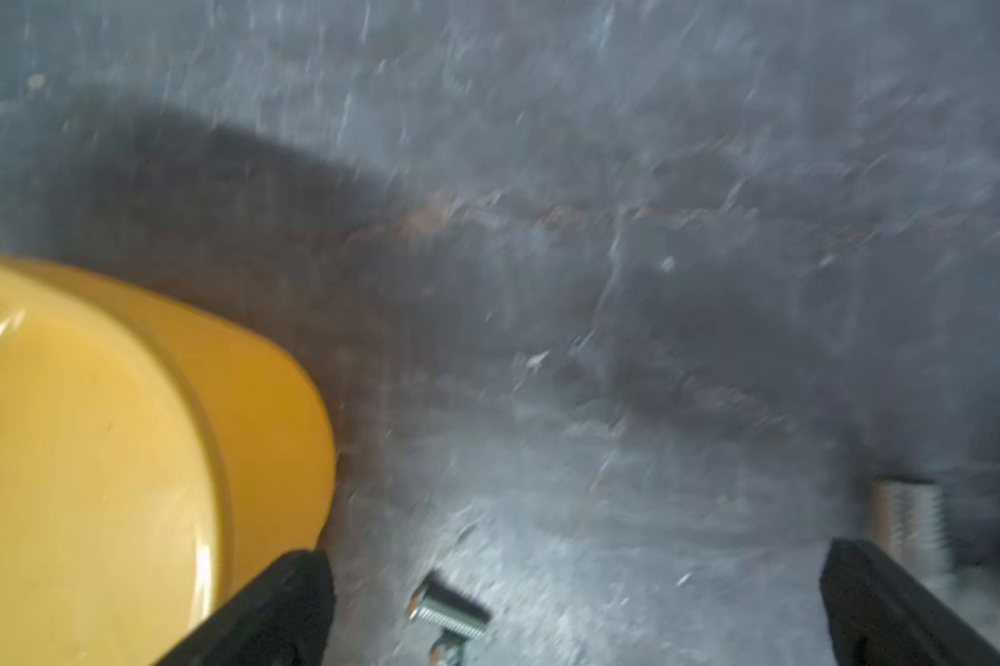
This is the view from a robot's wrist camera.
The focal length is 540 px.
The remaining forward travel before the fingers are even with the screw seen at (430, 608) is 4.4 cm.
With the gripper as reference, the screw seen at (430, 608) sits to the left.
